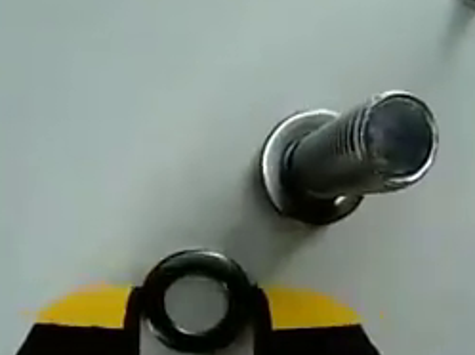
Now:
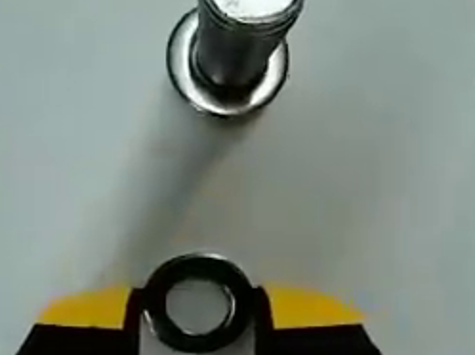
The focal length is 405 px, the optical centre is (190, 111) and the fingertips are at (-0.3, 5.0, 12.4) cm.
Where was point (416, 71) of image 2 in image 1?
[471, 184]
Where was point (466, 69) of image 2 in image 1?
out of view
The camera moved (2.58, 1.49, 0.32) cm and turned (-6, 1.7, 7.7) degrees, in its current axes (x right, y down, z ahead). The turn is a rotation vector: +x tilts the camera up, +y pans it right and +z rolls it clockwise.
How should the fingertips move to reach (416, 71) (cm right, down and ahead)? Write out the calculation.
Same point in image 1: (471, 184)
Lens distortion: too large to triangulate
Depth ≈ 13.1 cm
Right of the camera ≈ 8.3 cm
Down from the camera ≈ -1.4 cm
Offset = (right, down, depth) − fingertips = (8.3, -1.4, 13.1) − (-0.3, 5.0, 12.4) = (8.6, -6.4, 0.7) cm
Would closing now pinch that exact spot? no
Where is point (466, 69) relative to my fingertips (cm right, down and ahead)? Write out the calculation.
Same point in image 1: out of view, so can't triangulate
Depth ≈ 13.1 cm
Right of the camera ≈ 10.8 cm
Down from the camera ≈ -1.6 cm
Offset = (right, down, depth) − fingertips = (10.8, -1.6, 13.1) − (-0.3, 5.0, 12.4) = (11.1, -6.6, 0.7) cm
Would closing now pinch that exact spot? no
